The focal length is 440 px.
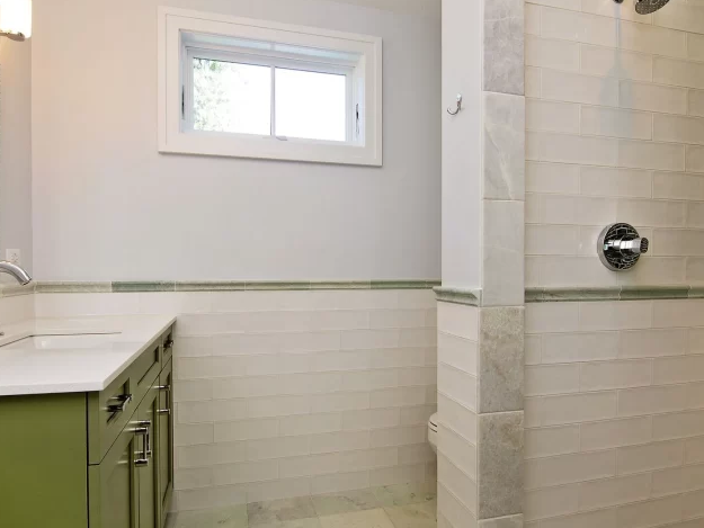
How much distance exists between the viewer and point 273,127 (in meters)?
2.28

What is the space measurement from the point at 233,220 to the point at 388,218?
2.61ft

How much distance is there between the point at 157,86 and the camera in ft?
6.77

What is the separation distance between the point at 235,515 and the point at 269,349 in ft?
2.49

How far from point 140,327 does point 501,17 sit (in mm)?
1639

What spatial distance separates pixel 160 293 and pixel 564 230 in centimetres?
173

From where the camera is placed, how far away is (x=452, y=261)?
1498 millimetres

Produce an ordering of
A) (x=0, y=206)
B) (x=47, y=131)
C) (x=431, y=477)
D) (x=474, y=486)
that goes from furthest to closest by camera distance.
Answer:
(x=431, y=477) > (x=47, y=131) > (x=0, y=206) > (x=474, y=486)

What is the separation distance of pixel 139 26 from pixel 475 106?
64.9 inches

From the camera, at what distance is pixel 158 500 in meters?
1.58

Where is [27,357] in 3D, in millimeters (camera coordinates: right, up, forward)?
(-818, -236, 1129)

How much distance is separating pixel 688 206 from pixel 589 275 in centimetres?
51

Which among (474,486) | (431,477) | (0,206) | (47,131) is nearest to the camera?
(474,486)

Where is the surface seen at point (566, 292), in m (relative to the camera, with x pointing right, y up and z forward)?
(0.71, -0.09, 1.46)

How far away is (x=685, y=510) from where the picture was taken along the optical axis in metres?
1.61

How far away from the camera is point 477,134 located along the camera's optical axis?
1.35 m

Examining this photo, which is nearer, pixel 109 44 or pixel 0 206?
pixel 0 206

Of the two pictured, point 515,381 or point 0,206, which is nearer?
point 515,381

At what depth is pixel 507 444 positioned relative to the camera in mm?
1353

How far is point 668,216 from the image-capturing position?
5.20ft

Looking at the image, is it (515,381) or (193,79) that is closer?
(515,381)

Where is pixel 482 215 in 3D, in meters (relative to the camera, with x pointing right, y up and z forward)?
(0.39, 0.15, 1.32)

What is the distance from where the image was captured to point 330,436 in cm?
226
